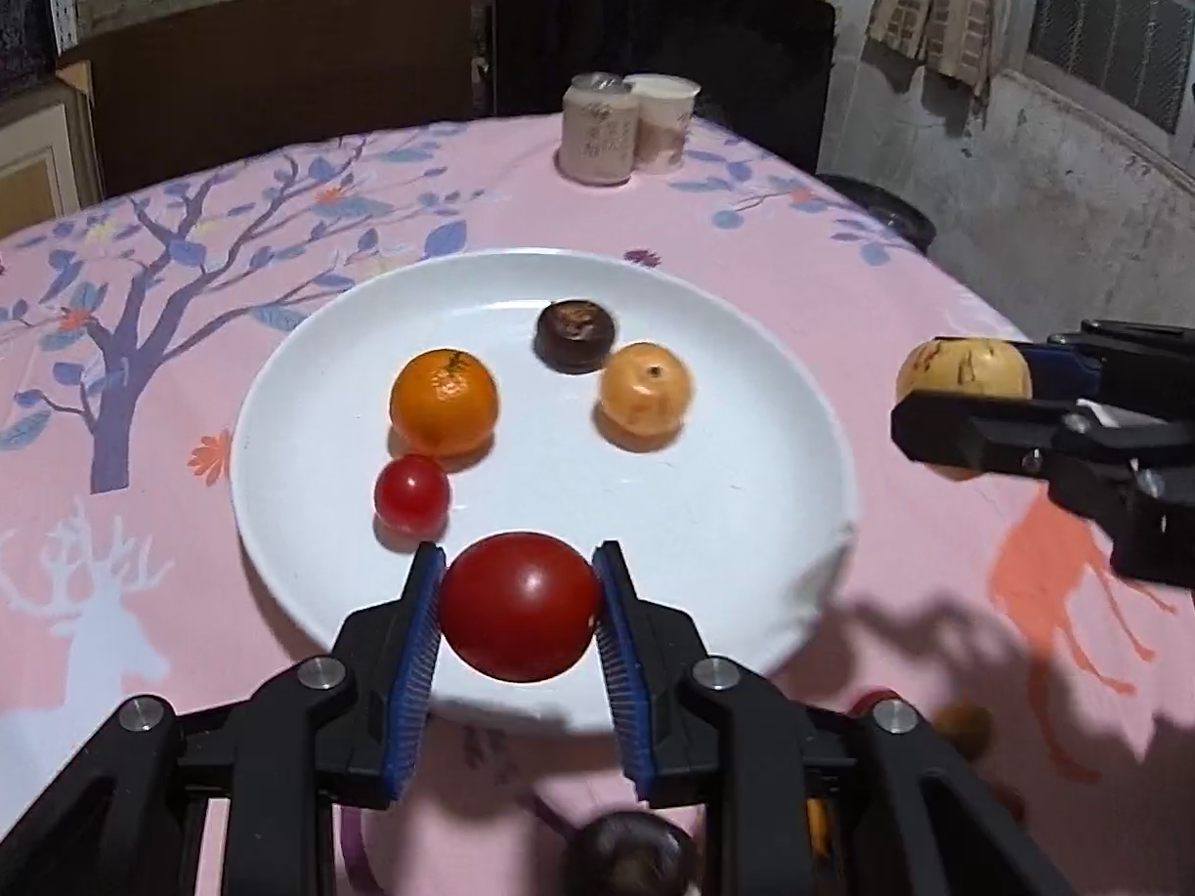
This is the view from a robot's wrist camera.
The red tomato seen at (x=516, y=600) less wide than 10 mm?
Answer: no
I'd like the distance from the camera to the tan round fruit seen at (x=647, y=389).
Answer: 255 mm
how wide would u say the tan round fruit seen at (x=647, y=389) is
Answer: 41 mm
What's the z-distance of the white plate from the camera?
Answer: 238 mm
What depth would a depth sensor at the camera report for the paper cup?
Answer: 467 mm
